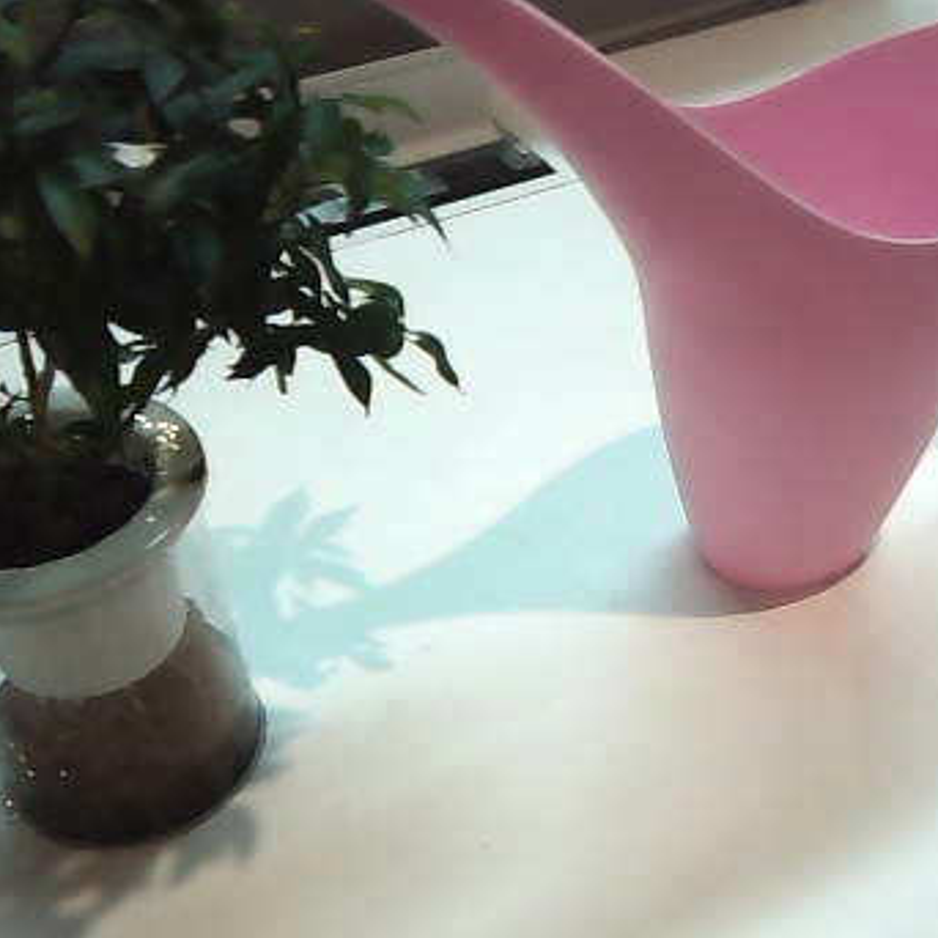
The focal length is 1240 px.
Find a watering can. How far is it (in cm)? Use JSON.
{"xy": [826, 229], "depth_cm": 38.8}
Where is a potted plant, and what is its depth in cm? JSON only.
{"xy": [75, 168], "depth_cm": 32.5}
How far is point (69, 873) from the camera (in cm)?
46.9
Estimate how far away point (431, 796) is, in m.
0.49
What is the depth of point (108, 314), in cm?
35.0
